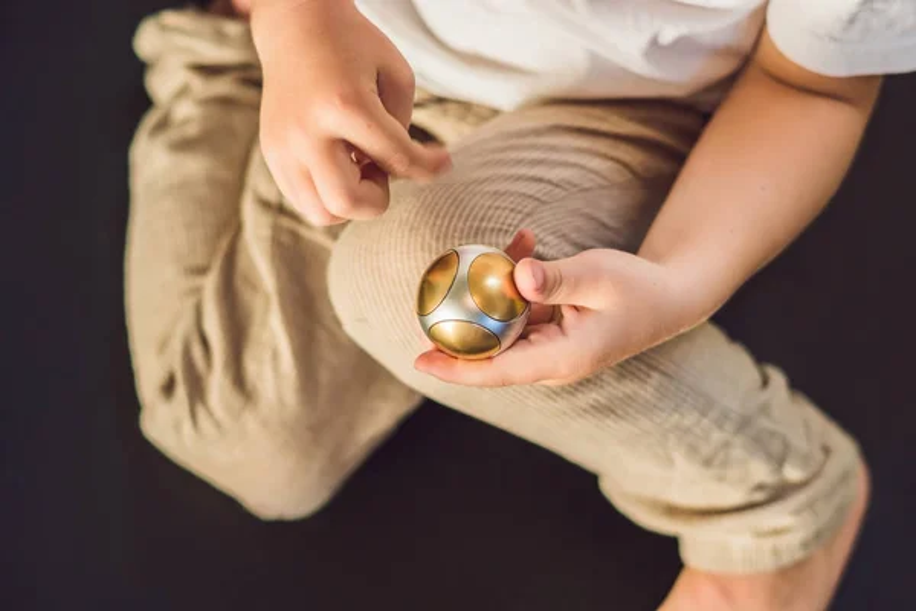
**Question:** Can you tell how far the beige pants seen at 347,324 is from the camera?
(a) 121 cm
(b) 70 cm
**Answer:** b

**Question:** Say how far the spherical toy seen at 472,303 is from the beige pants seen at 347,324.
(a) 27 cm
(b) 15 cm
(c) 91 cm
(d) 50 cm
**Answer:** b

**Question:** Which is nearer to us in this shot, the spot at pixel 631,194 or the spherical toy seen at 472,303?
(a) the spherical toy seen at 472,303
(b) the spot at pixel 631,194
**Answer:** a

**Question:** How far is the spot at pixel 910,361 from me, looking through this camera?
(a) 86 cm
(b) 44 cm
**Answer:** a

**Question:** How far is the spot at pixel 54,371 from me, looking through this camera?
(a) 22 cm
(b) 43 cm
(c) 83 cm
**Answer:** c

**Question:** what is distance of the spot at pixel 226,191 to the camera
(a) 46 cm
(b) 78 cm
**Answer:** b

**Question:** Could you tell me how far apart the spot at pixel 910,361 and the spot at pixel 54,371 really are?
(a) 28 cm
(b) 53 cm
(c) 99 cm
(d) 184 cm
**Answer:** b

